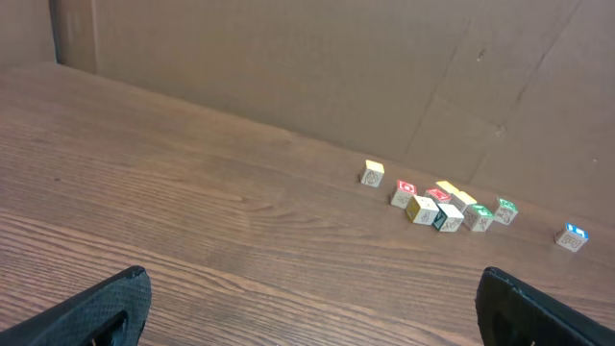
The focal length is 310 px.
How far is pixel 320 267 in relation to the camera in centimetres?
33.2

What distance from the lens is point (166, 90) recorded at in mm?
628

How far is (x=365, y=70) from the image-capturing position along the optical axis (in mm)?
561

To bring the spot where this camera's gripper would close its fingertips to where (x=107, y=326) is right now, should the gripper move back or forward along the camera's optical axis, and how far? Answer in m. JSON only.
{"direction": "back", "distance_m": 0.023}

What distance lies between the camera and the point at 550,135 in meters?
0.57

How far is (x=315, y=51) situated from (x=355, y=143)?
192mm

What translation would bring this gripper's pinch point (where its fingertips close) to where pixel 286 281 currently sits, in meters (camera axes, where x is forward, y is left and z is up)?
(0.211, 0.020, -0.071)

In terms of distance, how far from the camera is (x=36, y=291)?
23.4 cm

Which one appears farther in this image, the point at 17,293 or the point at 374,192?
the point at 374,192

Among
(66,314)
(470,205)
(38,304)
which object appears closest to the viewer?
(66,314)

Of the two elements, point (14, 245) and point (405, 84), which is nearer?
point (14, 245)

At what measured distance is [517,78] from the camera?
53.5cm

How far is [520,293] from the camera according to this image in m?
0.07

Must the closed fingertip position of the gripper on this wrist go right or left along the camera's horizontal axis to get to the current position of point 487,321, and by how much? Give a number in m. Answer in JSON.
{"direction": "right", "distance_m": 0.049}

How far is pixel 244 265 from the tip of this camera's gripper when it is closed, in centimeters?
22.9

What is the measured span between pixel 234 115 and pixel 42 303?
17.53 inches

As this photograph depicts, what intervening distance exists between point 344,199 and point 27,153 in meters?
0.40

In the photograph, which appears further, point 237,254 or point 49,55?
point 49,55

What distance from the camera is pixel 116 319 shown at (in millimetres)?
75

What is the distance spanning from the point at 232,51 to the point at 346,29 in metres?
0.21

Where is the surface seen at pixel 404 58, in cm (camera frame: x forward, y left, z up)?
(54.2, -16.6, 20.2)

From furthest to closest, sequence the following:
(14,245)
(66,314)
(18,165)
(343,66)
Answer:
(343,66) > (18,165) > (14,245) > (66,314)

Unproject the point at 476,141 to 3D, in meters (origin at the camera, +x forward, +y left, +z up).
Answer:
(0.596, -0.322, 0.062)

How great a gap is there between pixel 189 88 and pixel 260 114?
150 mm

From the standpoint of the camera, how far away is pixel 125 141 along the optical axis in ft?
1.44

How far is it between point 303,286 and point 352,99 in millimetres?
389

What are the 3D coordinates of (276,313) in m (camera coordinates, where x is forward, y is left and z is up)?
(0.273, 0.028, -0.123)
